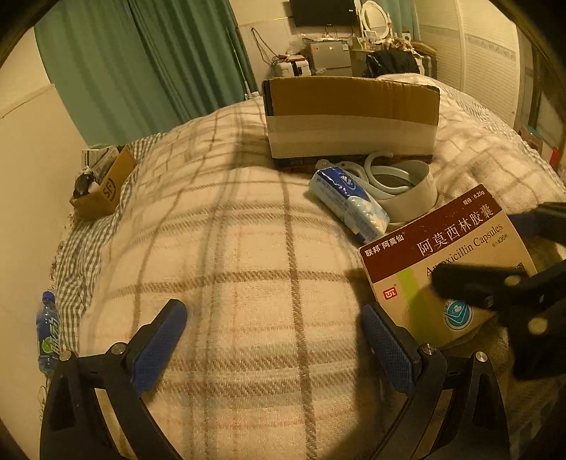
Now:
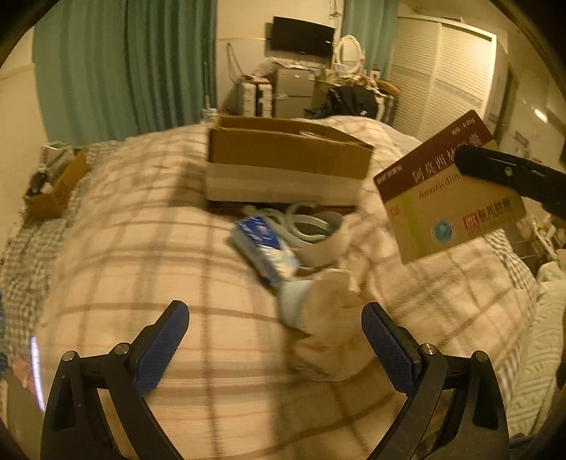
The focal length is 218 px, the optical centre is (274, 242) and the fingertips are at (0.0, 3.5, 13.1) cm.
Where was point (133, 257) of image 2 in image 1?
[193, 221]
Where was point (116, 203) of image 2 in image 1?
[168, 179]
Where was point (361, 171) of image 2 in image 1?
[432, 116]
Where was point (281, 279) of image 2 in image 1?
[376, 233]
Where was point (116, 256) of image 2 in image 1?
[171, 224]
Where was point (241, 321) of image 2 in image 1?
[338, 286]
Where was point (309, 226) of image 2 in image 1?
[390, 177]
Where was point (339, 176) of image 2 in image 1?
[411, 122]
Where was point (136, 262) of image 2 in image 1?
[198, 227]
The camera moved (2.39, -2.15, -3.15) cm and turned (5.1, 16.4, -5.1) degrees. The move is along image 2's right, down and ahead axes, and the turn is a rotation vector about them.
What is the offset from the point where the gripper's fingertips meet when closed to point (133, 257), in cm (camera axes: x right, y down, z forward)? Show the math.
In image 1: (193, 221)
Lens distortion: too large to triangulate
Depth by eye ~ 15.4 cm
Right of the camera ~ -11.8 cm
Down from the camera ~ 1.2 cm
From the fingertips = (right, down, depth) - fingertips = (-11.8, 1.2, 15.4) - (0.0, 3.5, 13.1) = (-11.8, -2.3, 2.3) cm
Is that point where the fingertips would close? no
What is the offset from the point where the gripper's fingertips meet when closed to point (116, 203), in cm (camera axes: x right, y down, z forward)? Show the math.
In image 1: (168, 179)
Lens distortion: too large to triangulate
Depth by eye ~ 23.6 cm
Right of the camera ~ -21.6 cm
Down from the camera ~ -5.2 cm
From the fingertips = (right, down, depth) - fingertips = (-21.6, -5.2, 23.6) - (0.0, 3.5, 13.1) = (-21.6, -8.7, 10.5) cm
Is that point where the fingertips would close? no
